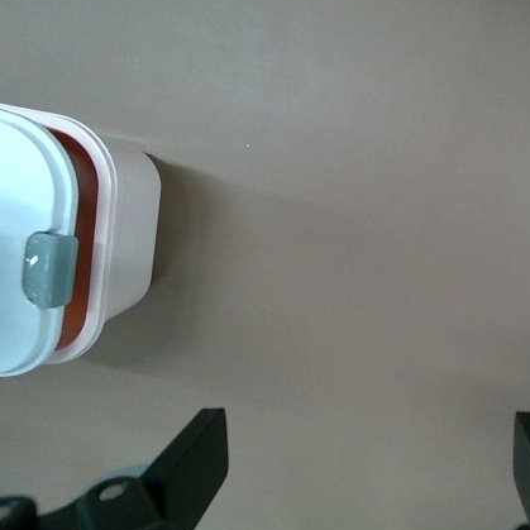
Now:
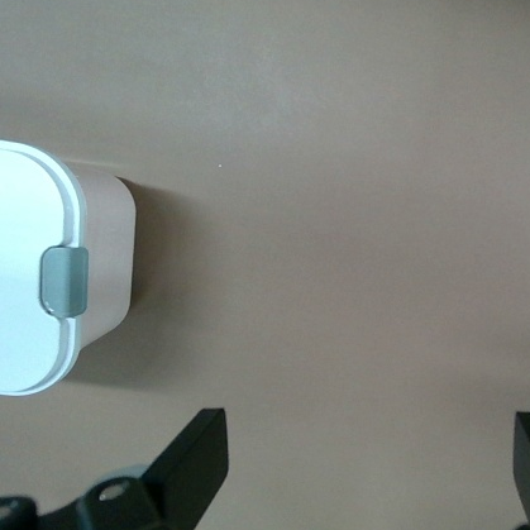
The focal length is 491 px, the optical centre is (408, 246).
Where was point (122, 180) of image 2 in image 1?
[149, 156]
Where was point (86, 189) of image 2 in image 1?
[117, 162]
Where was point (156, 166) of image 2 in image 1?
[183, 143]
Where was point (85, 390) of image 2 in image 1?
[101, 365]
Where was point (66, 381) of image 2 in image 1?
[83, 355]
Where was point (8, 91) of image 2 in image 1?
[38, 61]
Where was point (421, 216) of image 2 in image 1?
[449, 207]
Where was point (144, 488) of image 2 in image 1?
on the gripper
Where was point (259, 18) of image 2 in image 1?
out of view
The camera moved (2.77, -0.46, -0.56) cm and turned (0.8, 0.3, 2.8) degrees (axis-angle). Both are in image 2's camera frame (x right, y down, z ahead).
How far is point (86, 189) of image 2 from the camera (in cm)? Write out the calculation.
In image 1: (117, 162)
Lens distortion: small
With the camera's turn undone = (117, 162) rotated by (-0.8, -0.3, -2.8) degrees = (111, 183)
Parallax in x = 111 - 86 = 25 px
Pixels from centre = 111 - 408 = -297 px
Depth = (focal length × move right - pixels from centre × move ahead) / parallax = (491 × 2.77 - (-297) × (-0.56)) / 25 = (1360.07 - 166.32) / 25 = 1193.75 / 25 = 47.8 cm
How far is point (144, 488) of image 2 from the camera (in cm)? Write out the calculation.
In image 1: it moves with the camera, so can't triangulate
Depth by eye ≈ 10.9 cm
